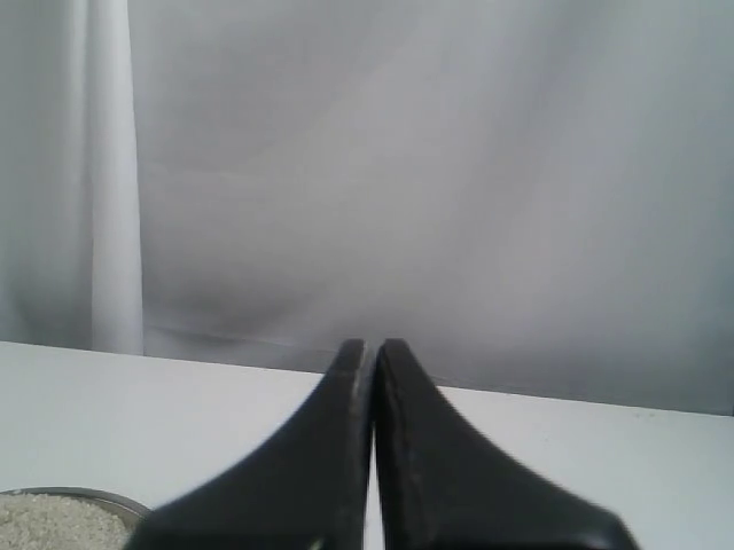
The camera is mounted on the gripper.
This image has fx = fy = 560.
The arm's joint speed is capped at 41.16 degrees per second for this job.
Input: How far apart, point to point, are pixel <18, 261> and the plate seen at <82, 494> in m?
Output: about 0.53 m
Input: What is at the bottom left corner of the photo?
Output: a round dish of pale grains
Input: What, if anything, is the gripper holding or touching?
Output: The gripper doesn't appear to be holding or touching anything.
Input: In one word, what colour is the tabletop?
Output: White
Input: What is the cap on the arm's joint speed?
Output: 41.16 degrees per second
